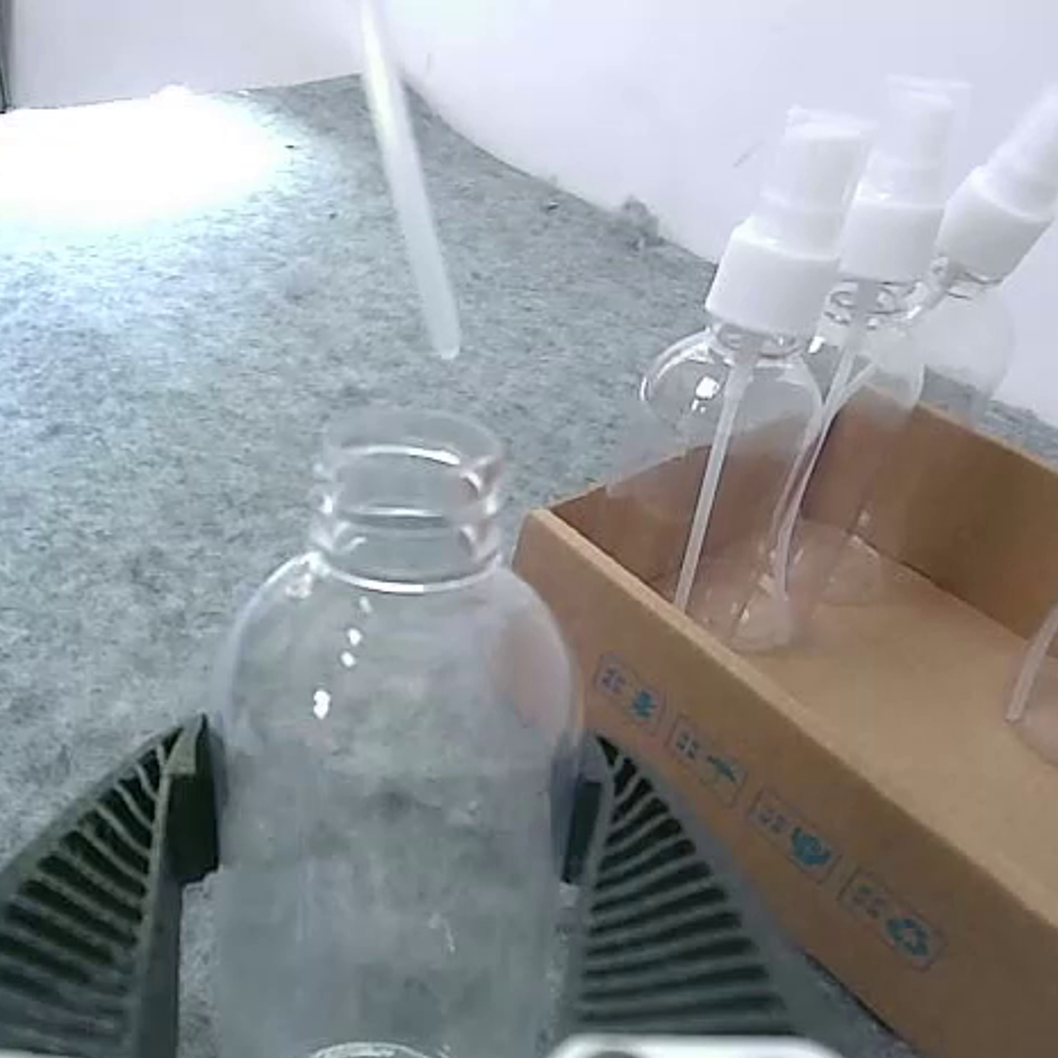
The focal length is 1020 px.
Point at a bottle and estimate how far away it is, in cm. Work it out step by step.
Pixel: (729, 397)
Opposite edges: (680, 341), (817, 390)
Size in pixels = sqrt((817 - 680)**2 + (390 - 341)**2) = 145 px
Real size ~ 3.2 cm
Distance from the camera = focal length * real size / size in pixels = 1020 * 3.2 / 145 = 22.5 cm
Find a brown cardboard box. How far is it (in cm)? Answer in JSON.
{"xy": [852, 761], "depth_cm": 20.1}
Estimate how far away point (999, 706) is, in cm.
30.2
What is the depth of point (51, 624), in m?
0.29
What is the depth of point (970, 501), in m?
0.32
